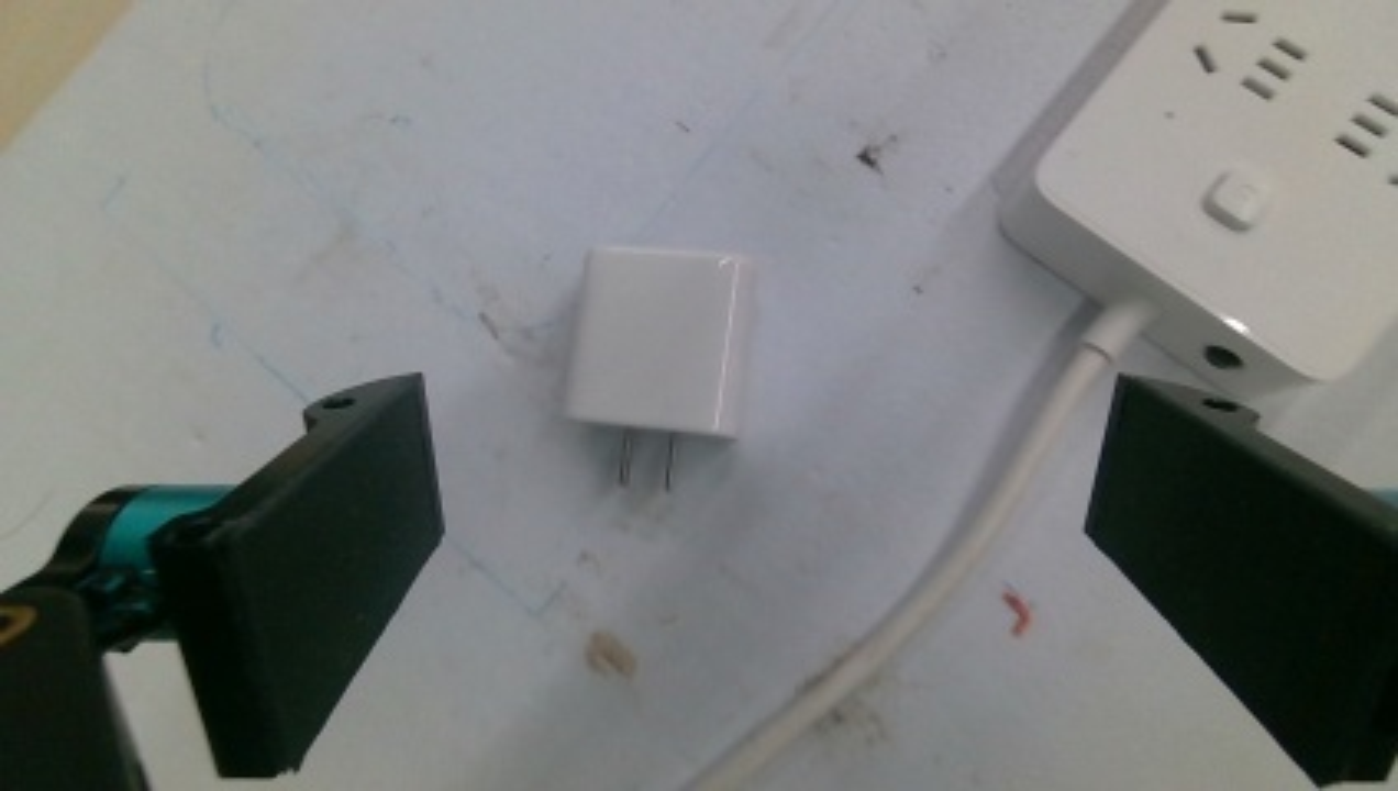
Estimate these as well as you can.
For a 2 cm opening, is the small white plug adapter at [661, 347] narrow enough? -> No
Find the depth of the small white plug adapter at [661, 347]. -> Approximately 18.9 cm.
